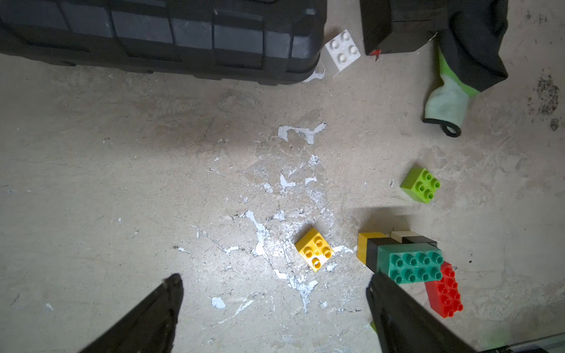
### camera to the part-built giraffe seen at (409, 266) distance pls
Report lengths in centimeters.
20.7 cm

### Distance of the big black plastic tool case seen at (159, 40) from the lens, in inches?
5.6 in

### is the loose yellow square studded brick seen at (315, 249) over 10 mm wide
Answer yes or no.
yes

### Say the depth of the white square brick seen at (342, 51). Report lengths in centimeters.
22.0 cm

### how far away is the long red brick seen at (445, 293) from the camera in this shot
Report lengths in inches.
10.3 in

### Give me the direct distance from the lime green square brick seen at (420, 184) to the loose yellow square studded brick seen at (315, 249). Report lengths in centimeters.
15.1 cm

